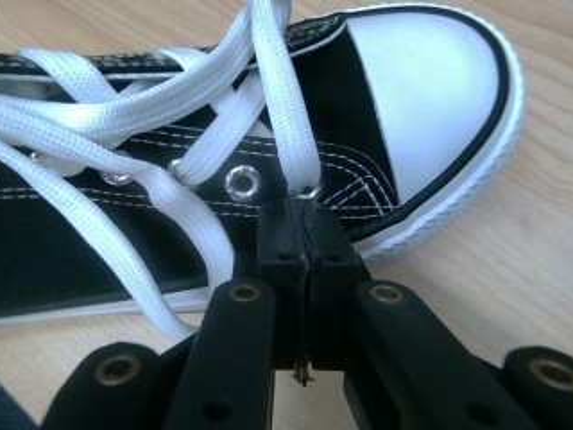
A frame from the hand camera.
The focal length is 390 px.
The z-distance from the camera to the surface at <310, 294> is 8.2 centimetres.
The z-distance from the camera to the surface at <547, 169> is 15.2 centimetres.
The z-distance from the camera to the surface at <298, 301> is 8.1 centimetres.
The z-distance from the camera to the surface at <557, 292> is 14.0 centimetres.
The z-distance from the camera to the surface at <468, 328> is 13.7 centimetres.
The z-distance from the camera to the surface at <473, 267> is 14.3 centimetres.
